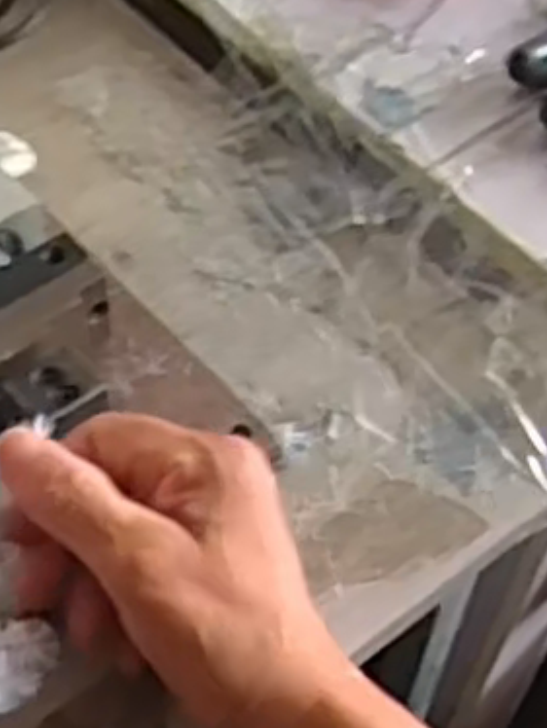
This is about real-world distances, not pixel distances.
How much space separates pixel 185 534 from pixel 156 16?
36.7 cm

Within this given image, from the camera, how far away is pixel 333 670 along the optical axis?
1.312 ft

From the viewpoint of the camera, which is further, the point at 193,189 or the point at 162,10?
the point at 162,10

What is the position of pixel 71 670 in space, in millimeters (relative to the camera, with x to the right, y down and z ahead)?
(-70, 106, 441)

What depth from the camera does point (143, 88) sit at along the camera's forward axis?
65.2cm

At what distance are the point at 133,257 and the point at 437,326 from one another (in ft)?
0.45

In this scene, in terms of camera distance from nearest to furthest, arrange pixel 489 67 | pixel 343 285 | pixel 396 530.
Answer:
1. pixel 396 530
2. pixel 343 285
3. pixel 489 67

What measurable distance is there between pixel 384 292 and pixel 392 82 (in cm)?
11.5

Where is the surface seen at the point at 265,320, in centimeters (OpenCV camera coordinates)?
(-0.3, -1.8, 56.1)

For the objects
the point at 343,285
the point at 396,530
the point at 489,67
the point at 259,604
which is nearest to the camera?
the point at 259,604

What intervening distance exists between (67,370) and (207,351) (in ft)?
0.29

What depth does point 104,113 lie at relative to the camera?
64.0cm

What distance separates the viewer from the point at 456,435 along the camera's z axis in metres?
0.53

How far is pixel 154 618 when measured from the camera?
390mm

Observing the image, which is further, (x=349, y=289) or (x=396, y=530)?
(x=349, y=289)

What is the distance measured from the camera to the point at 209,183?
2.006 feet

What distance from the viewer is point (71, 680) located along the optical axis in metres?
0.44

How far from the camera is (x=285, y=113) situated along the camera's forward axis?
629 mm

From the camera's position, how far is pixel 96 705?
17.36 inches

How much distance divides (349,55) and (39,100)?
0.15 m

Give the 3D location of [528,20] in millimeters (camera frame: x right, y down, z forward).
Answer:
(126, -168, 663)

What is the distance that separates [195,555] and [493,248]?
0.24m
